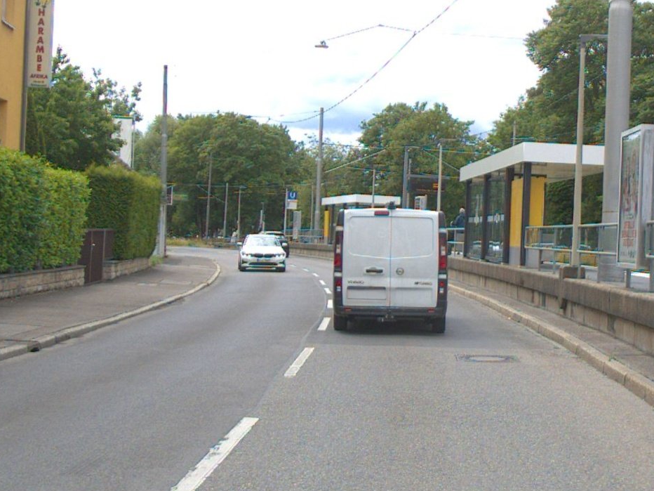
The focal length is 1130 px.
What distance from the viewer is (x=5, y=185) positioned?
68.0ft

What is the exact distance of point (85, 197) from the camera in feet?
89.7

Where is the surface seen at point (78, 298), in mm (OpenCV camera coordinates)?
(-5089, 1040, 23805)

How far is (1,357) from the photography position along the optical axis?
1390 centimetres

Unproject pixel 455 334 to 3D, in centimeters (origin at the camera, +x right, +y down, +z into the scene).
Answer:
(207, 136, 1819)

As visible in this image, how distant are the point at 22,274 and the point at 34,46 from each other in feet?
36.3

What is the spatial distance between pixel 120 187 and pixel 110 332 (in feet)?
51.2

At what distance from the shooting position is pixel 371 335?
17674mm

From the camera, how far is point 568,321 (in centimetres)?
1897

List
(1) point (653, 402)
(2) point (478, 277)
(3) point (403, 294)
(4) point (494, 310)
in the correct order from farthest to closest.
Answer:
(2) point (478, 277)
(4) point (494, 310)
(3) point (403, 294)
(1) point (653, 402)

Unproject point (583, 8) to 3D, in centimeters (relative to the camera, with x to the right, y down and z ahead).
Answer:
(1347, -1187, 5861)

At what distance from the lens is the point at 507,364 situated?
13670 millimetres

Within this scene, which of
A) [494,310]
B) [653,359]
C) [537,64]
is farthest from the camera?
[537,64]

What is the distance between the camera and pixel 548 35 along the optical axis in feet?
199

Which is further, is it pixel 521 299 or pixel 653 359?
pixel 521 299

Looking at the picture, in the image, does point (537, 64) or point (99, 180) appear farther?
point (537, 64)

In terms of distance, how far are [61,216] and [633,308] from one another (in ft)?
47.7

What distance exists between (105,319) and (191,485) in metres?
12.9

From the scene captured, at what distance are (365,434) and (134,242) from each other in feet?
84.1

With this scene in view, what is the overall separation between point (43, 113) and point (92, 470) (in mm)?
32931

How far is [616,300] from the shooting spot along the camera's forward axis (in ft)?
51.1

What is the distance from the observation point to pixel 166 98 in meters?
63.5
